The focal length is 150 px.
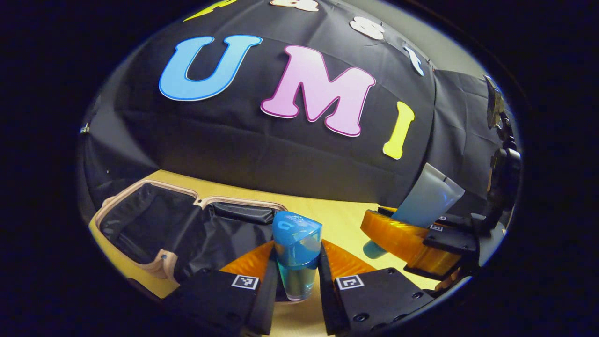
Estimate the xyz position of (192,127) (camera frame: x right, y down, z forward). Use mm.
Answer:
(-359, -164, 377)

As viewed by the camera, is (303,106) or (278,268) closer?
(278,268)

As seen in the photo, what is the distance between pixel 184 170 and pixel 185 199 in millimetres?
247

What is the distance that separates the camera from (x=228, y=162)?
1.598 ft

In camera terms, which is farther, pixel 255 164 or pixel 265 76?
pixel 255 164

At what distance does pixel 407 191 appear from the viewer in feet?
2.460

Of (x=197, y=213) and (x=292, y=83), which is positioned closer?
(x=197, y=213)

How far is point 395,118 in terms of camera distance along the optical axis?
0.522 meters

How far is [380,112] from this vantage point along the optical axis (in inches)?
19.49

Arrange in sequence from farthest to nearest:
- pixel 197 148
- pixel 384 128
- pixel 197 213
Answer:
pixel 384 128 → pixel 197 148 → pixel 197 213

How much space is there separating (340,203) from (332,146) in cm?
31.1

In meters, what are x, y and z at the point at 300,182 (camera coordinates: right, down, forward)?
(-0.010, 0.048, 0.590)

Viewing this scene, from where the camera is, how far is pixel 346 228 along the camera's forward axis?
19.08 inches

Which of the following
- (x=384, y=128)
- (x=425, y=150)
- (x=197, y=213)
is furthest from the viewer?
(x=425, y=150)

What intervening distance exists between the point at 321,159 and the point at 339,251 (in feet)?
1.480

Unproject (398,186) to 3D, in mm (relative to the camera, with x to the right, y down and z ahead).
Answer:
(522, 94, 708)

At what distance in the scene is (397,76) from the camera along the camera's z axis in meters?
0.447

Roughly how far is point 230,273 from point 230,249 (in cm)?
28.2

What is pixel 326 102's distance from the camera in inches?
16.88

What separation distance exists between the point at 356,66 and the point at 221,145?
57.0 cm

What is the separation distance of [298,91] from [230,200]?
0.403 m

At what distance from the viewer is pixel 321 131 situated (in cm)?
47.8

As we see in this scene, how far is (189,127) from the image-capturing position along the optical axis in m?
0.375
